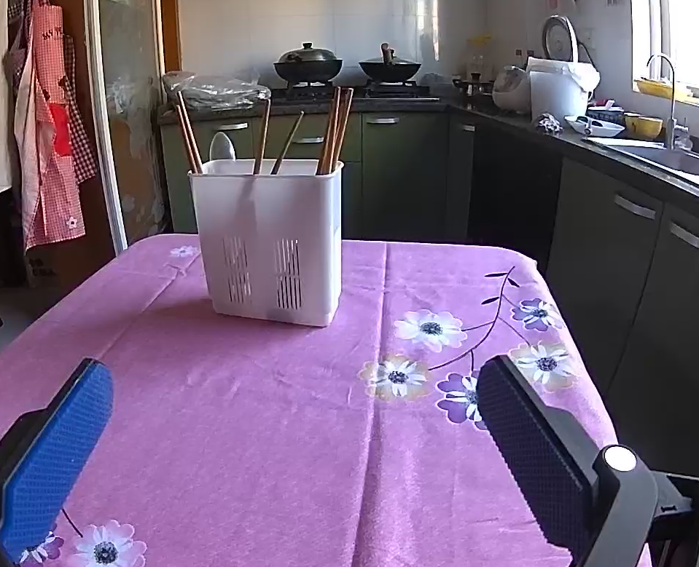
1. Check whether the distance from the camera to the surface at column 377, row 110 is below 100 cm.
No
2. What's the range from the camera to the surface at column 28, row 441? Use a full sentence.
The surface at column 28, row 441 is at a depth of 0.069 m.
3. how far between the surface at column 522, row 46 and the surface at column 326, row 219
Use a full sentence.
The actual distance between the surface at column 522, row 46 and the surface at column 326, row 219 is close to 2.090 m.
